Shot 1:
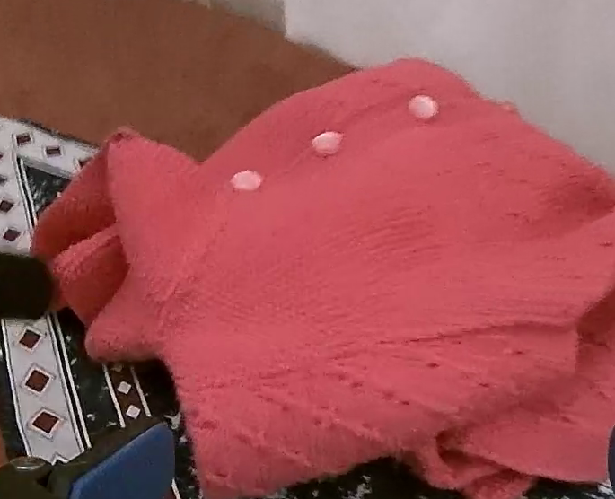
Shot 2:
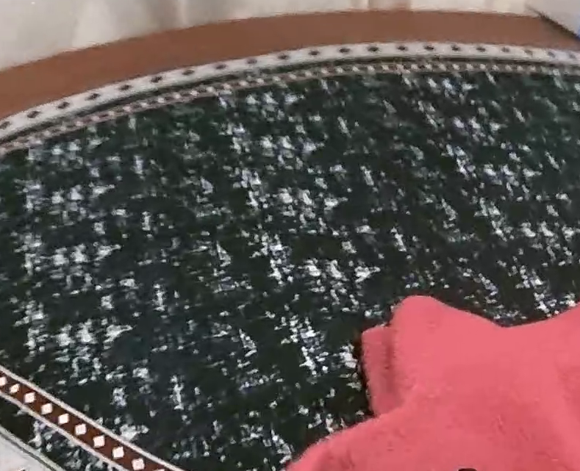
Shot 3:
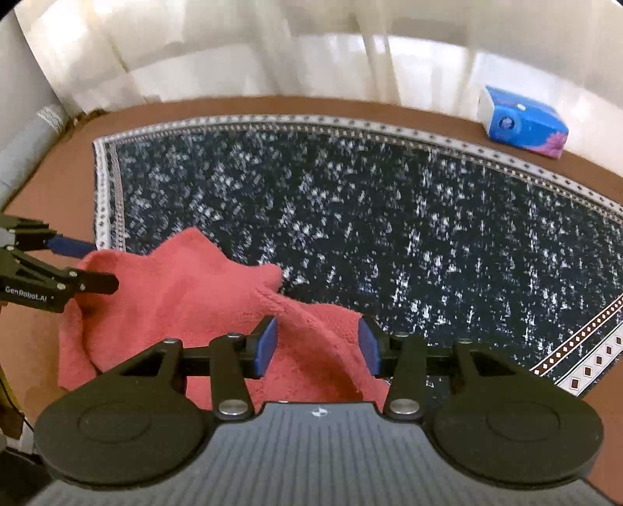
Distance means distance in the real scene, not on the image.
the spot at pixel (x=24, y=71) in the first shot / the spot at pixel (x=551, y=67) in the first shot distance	31.9 cm
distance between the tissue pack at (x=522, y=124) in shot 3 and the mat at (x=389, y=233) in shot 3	27.2 cm
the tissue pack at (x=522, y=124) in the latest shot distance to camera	29.9 cm
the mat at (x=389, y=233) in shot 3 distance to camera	26.0 cm
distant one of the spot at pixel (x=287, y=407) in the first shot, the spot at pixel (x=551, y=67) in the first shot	the spot at pixel (x=551, y=67) in the first shot
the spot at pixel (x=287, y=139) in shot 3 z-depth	36.9 cm
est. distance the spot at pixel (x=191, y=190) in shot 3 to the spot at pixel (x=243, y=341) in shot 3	29.4 cm
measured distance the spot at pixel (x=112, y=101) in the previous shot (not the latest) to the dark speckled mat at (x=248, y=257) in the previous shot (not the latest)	18.2 cm
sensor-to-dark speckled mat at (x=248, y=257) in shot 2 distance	27.3 cm
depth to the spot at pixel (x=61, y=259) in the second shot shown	27.6 cm
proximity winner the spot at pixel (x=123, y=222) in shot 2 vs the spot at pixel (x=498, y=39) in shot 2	the spot at pixel (x=123, y=222) in shot 2
